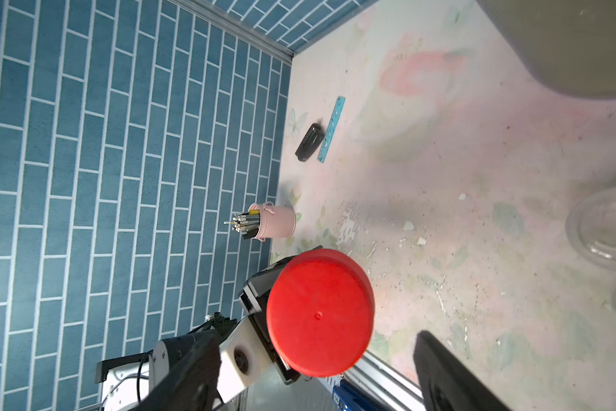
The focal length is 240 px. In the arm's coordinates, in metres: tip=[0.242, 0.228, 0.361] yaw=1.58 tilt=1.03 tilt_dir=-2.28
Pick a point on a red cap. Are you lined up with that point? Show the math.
Red cap: pixel (320, 308)
Going straight down, the gripper lands at: (528, 273)
Gap right in the picture ≈ -0.034 m
Gap up in the picture ≈ 0.000 m
Picture right, in the arm's axes = (cos(yaw), sin(yaw)) = (cos(1.58), sin(1.58)) = (-0.009, 1.000)
Picture up, in the arm's axes = (-sin(yaw), cos(yaw)) = (-1.000, -0.009)
Move = gap right * picture right + gap up * picture up = -0.034 * (-0.009, 1.000) + 0.000 * (-1.000, -0.009) = (0.000, -0.034) m
Goal = tip + move = (0.242, 0.228) + (0.000, -0.034) = (0.242, 0.194) m
Distance to move = sqrt(0.000^2 + (-0.034)^2) = 0.034 m
Lined up (within 0.02 m)? 0.034 >= 0.02, so no
